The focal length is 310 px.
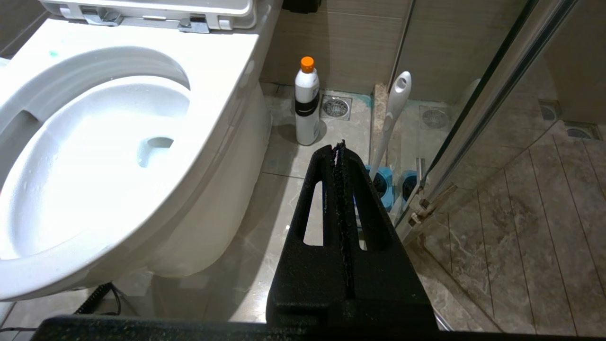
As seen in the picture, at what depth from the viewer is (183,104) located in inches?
22.70

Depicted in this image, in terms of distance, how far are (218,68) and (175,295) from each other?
21.12 inches

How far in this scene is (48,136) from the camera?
20.16 inches

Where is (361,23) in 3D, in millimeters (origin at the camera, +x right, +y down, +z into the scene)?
(156, -405, 816)

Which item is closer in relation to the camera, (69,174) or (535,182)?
(69,174)

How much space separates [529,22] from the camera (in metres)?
0.222

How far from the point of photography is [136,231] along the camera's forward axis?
34.8cm

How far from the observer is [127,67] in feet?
1.822

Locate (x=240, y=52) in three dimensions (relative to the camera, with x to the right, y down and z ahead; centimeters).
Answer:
(-10.8, -20.5, 51.2)

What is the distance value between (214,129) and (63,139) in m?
0.315

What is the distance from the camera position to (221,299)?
0.705m

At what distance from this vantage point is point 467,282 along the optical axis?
692 millimetres

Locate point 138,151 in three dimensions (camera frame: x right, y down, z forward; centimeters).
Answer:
(-34.6, -4.5, 62.6)

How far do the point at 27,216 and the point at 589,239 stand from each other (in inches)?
47.62

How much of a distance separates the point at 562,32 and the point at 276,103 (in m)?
0.866

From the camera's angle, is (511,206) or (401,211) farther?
(511,206)

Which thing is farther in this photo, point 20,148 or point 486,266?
point 486,266

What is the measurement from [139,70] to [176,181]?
1.013 ft

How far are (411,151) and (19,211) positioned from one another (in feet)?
2.044

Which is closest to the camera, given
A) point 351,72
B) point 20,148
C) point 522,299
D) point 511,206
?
point 20,148

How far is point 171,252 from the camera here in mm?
597

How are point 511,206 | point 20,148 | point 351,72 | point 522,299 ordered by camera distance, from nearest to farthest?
point 20,148, point 522,299, point 511,206, point 351,72

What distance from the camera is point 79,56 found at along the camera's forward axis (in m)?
0.514
